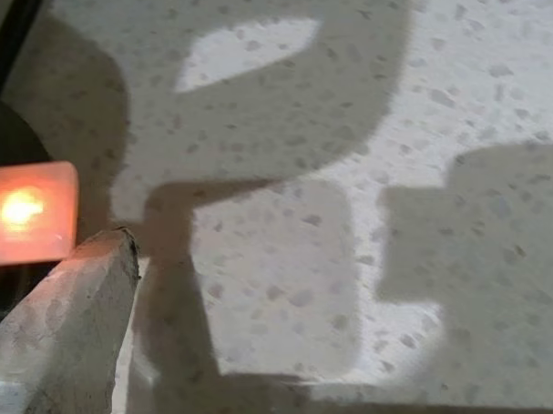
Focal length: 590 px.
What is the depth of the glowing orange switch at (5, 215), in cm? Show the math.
Actual span ≈ 1.8 cm
Edges: (3, 167), (9, 265)
Span in the image = √((9 − 3)² + (265 − 167)²) = 98 px
Depth = focal length × actual span / span in the image = 590 × 1.8 / 98 = 10.8 cm
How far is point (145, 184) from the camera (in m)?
0.152
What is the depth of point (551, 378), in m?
0.126
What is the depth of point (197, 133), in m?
0.153
